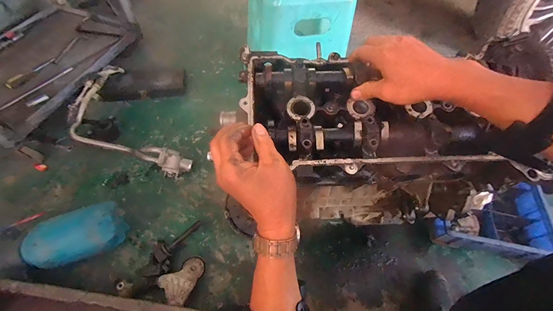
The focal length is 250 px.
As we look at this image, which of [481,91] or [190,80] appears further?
[190,80]

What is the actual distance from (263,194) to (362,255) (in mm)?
638

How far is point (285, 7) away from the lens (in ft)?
2.36

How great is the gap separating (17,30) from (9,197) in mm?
691

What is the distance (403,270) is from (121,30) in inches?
54.72

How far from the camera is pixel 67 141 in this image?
2.969 feet

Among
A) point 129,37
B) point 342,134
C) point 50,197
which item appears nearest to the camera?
point 342,134

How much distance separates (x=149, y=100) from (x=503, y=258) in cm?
135.5

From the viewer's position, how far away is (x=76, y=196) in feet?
2.73

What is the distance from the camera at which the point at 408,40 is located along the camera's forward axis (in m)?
0.31

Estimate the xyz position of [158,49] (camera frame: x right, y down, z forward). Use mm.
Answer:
(-523, -469, 1128)

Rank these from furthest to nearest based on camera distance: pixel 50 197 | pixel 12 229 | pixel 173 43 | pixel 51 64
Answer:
pixel 173 43, pixel 51 64, pixel 50 197, pixel 12 229

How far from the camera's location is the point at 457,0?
1.69 metres

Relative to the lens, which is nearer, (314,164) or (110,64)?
(314,164)

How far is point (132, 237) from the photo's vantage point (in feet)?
2.50

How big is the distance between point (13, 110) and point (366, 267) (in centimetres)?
122.2

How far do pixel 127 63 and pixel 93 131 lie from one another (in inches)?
14.05

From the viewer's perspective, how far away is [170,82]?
1.09 meters

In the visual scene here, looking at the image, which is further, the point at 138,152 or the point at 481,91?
the point at 138,152

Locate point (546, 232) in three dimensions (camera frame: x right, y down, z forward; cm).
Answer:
(79.0, 22.7, 74.4)

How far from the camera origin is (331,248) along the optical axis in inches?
30.61

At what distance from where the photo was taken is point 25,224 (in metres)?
0.75

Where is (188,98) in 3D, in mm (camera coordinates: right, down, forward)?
(-372, -239, 1070)
